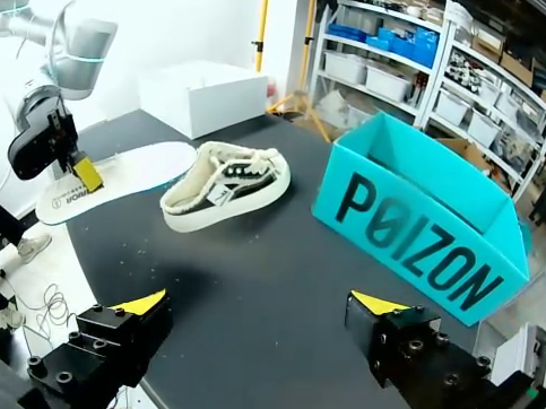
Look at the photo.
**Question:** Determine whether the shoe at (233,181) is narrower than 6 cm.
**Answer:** no

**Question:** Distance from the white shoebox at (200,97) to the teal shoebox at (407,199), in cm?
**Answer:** 52.1 cm

